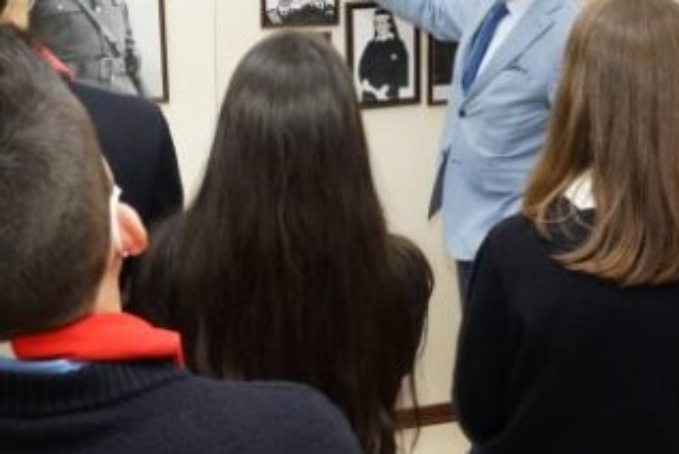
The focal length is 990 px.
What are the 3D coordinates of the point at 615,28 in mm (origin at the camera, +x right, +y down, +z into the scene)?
(457, -331, 1658)

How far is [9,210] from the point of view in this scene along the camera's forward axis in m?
0.81

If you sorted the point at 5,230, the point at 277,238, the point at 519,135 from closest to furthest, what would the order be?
the point at 5,230
the point at 277,238
the point at 519,135

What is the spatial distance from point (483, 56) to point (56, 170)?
2.52m

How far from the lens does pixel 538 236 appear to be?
1.67 m

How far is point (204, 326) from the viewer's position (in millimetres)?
1484

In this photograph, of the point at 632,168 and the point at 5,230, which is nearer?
the point at 5,230

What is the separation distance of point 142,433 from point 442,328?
10.0 feet

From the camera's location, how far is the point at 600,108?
1.64 m

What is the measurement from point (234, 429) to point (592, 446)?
1.02 metres

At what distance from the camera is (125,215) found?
41.0 inches

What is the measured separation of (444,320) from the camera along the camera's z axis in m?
3.82

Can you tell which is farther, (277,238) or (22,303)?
(277,238)

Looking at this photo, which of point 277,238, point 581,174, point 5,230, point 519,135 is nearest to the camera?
point 5,230

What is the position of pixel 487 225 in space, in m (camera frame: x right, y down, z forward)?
(0.47, -0.01, 3.22)

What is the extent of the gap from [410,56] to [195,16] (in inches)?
30.3

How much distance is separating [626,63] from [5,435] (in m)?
1.19

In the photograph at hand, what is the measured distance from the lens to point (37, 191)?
2.67 ft

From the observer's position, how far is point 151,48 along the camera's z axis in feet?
10.4

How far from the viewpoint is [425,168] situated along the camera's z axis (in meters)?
3.60

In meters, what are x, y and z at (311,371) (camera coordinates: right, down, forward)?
(-0.04, 0.21, 1.51)

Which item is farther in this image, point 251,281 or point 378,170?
point 378,170

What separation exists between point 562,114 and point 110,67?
1.84 meters
